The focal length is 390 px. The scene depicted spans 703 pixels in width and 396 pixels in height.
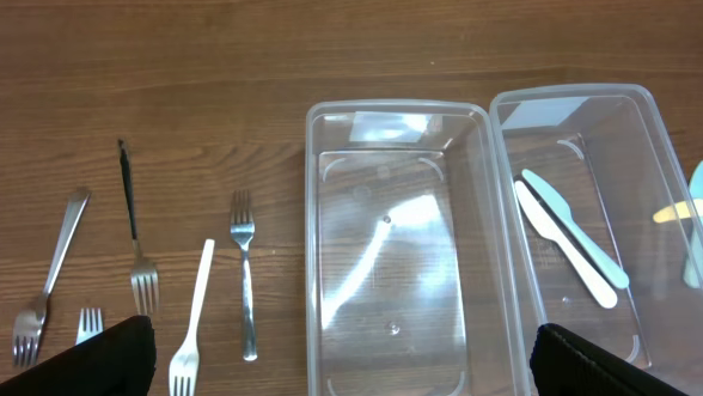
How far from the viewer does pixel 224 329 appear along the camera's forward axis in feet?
1.327

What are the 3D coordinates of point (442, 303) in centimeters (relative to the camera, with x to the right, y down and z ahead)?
(10.2, 11.8, 43.5)

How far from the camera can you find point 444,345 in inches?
16.64

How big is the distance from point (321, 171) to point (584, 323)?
0.350 metres

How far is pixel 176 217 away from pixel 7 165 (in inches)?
7.88

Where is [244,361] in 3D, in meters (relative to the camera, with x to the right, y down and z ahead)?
(-0.111, 0.169, 0.398)

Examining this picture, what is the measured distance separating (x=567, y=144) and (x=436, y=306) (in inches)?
10.81

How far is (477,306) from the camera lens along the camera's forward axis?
438mm

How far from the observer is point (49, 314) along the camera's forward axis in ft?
1.282

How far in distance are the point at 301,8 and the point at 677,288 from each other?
55.2 cm

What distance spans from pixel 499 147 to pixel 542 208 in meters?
0.139

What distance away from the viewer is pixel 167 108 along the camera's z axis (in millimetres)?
467

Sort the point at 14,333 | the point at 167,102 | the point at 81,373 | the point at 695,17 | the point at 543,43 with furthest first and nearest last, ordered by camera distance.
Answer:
the point at 695,17
the point at 543,43
the point at 167,102
the point at 14,333
the point at 81,373

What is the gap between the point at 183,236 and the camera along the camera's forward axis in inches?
16.80

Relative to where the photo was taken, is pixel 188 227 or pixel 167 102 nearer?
pixel 188 227

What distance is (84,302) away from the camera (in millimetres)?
398

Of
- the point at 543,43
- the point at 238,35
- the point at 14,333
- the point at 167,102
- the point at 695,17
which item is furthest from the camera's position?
the point at 695,17

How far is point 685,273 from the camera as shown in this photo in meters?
0.394

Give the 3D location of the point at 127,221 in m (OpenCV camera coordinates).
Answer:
(-0.249, 0.027, 0.425)

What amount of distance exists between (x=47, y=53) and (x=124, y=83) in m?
0.106

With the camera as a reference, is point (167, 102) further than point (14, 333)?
Yes

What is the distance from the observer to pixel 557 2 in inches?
22.60

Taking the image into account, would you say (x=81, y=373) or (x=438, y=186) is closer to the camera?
(x=81, y=373)
